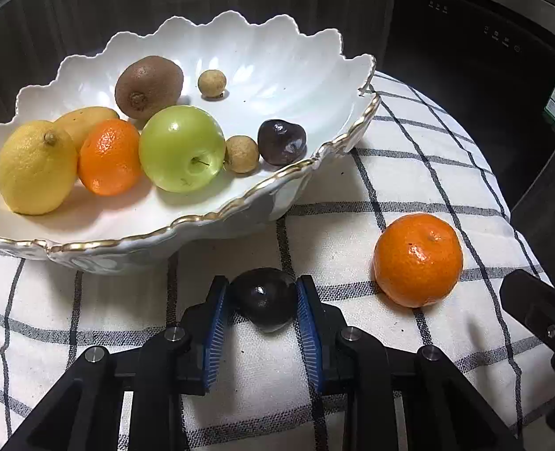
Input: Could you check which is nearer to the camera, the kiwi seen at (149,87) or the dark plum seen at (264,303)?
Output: The dark plum
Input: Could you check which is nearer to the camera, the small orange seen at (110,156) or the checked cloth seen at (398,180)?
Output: The small orange
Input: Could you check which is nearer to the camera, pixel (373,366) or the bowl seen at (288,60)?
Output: Pixel (373,366)
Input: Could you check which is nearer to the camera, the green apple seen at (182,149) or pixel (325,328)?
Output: Pixel (325,328)
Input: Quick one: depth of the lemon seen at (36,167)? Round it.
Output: Around 9 cm
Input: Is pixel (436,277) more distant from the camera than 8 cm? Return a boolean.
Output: True
